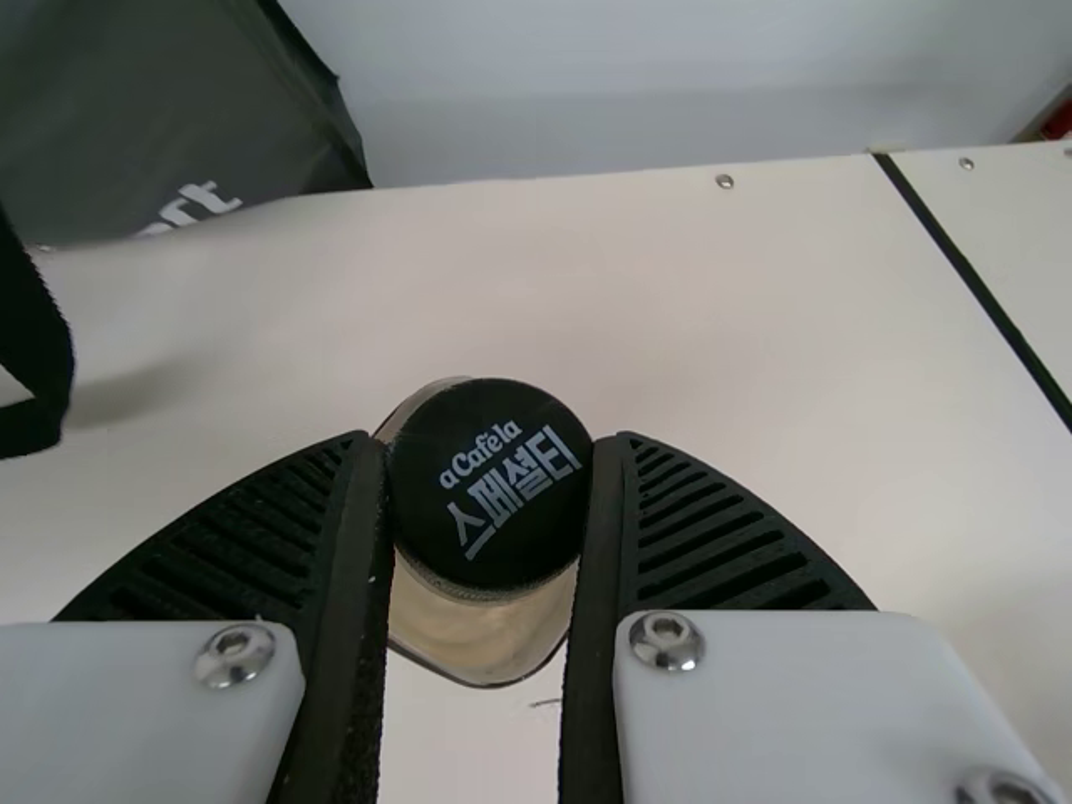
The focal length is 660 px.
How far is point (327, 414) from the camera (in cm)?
34.2
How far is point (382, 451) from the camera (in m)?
0.119
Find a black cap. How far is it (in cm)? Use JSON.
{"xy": [489, 461], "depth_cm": 11.6}
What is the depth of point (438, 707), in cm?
28.8
